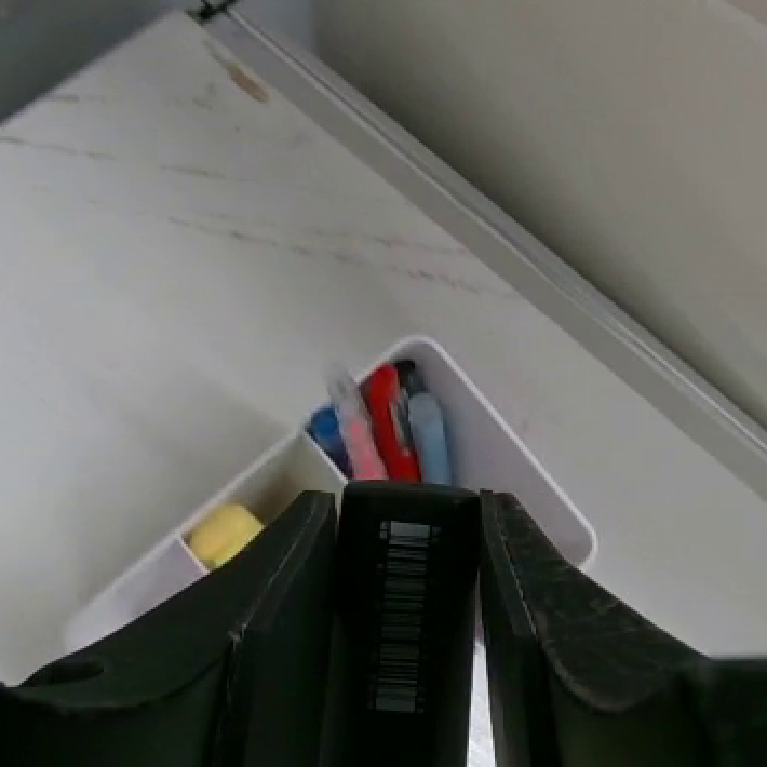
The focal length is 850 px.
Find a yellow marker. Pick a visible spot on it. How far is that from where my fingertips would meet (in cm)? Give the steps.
Where the fingertips would meet: at (407, 508), depth ≈ 14.9 cm
Yellow marker: at (225, 532), depth ≈ 29.0 cm
Ahead = object depth - fingertip depth = 29.0 - 14.9 = 14.1 cm
Right of the fingertips ≈ -6.8 cm
Down from the fingertips ≈ 2.4 cm
Straight-line distance = sqrt(ahead^2 + right^2 + down^2) = sqrt(14.1^2 + (-6.8)^2 + 2.4^2) = 15.8 cm
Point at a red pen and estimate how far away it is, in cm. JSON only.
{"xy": [383, 394], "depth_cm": 28.6}
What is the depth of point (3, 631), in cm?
34.0
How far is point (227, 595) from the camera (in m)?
0.096
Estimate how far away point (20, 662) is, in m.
0.338
